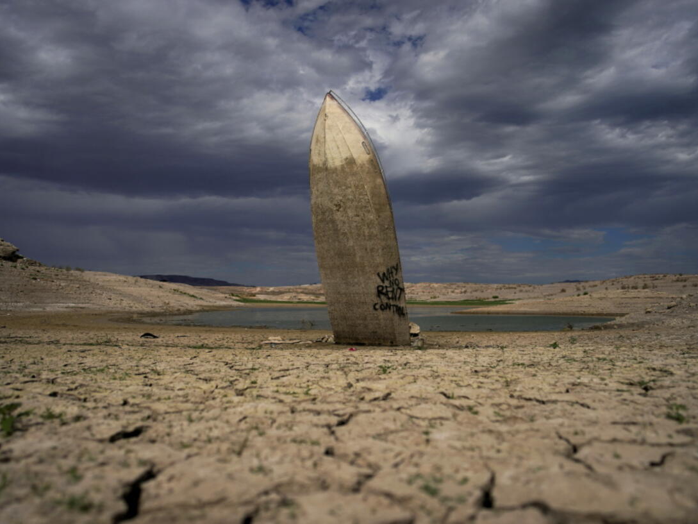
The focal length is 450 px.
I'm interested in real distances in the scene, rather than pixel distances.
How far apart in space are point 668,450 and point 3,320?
72.8 feet

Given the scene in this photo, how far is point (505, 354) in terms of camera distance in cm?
863

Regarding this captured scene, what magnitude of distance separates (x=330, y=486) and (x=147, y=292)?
37722 mm

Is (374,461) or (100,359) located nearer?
(374,461)

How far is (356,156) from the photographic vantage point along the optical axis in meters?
11.2

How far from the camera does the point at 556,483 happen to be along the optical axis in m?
2.80

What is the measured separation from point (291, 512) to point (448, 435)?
1643mm

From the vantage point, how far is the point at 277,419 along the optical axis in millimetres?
4144

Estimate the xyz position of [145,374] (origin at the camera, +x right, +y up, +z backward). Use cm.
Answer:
(-281, -155, -623)

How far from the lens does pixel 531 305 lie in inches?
1341

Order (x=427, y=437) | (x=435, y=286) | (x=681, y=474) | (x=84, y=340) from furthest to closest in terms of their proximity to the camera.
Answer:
(x=435, y=286)
(x=84, y=340)
(x=427, y=437)
(x=681, y=474)

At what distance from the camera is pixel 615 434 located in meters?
3.61

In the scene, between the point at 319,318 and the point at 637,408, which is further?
the point at 319,318

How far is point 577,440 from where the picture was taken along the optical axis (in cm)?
352

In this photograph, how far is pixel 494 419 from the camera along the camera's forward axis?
4095 mm

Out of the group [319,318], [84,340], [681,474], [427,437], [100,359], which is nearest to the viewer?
[681,474]

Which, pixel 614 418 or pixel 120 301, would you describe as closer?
pixel 614 418

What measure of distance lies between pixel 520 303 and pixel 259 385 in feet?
114

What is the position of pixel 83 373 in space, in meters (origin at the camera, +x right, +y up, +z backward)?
(-3.57, -1.50, -6.06)

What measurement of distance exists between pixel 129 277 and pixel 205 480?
42490mm

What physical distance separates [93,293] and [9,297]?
5.99 m

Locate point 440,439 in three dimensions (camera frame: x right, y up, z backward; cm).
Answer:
(74, -143, -363)

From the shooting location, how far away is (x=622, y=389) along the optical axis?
195 inches
